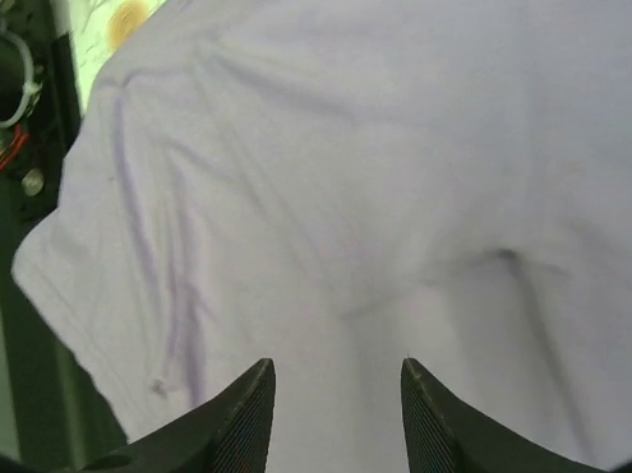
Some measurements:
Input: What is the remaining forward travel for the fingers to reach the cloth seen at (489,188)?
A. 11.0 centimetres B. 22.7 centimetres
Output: A
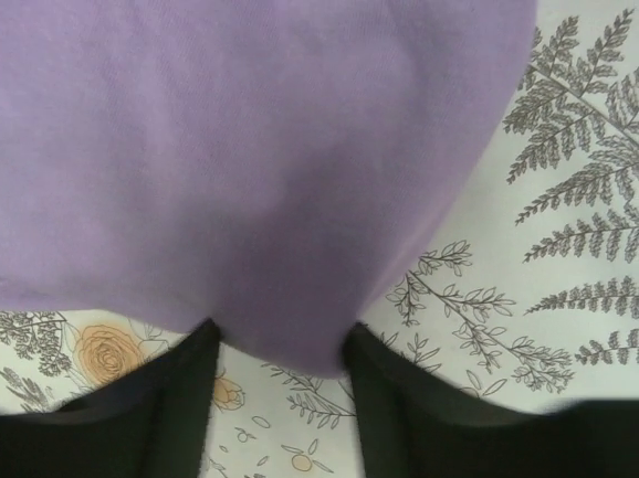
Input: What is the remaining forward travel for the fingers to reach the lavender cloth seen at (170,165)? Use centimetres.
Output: 1.2 centimetres
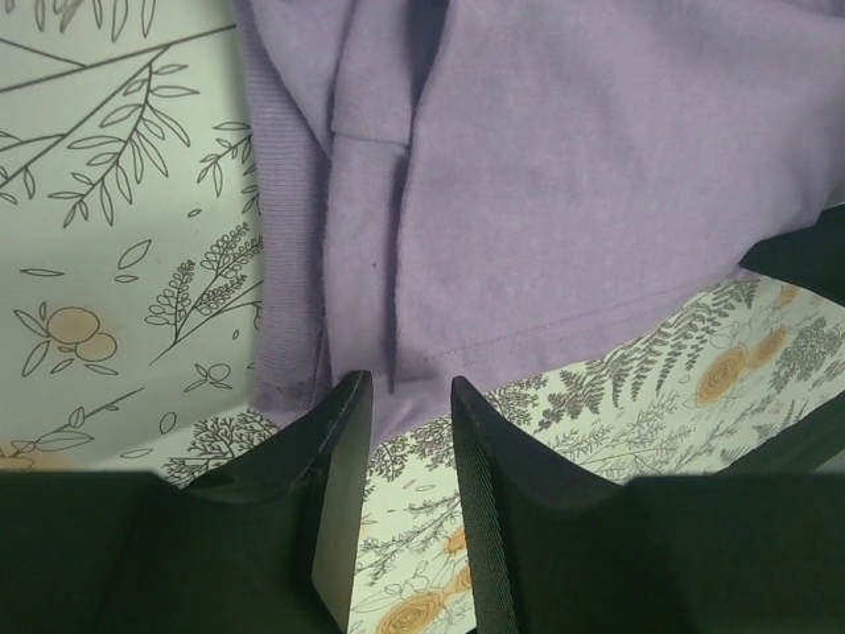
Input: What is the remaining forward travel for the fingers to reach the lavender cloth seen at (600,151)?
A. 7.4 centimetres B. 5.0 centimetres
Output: B
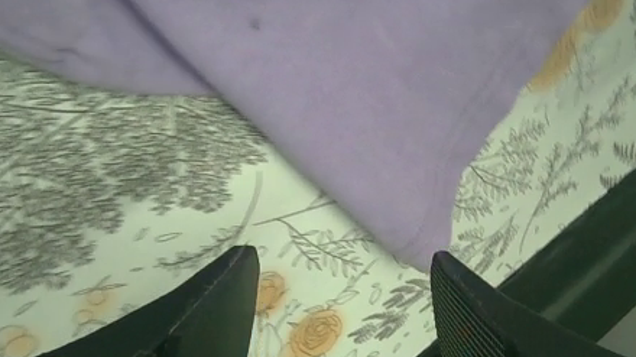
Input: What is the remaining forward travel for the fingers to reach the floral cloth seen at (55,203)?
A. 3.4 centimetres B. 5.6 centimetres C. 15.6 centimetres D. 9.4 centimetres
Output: A
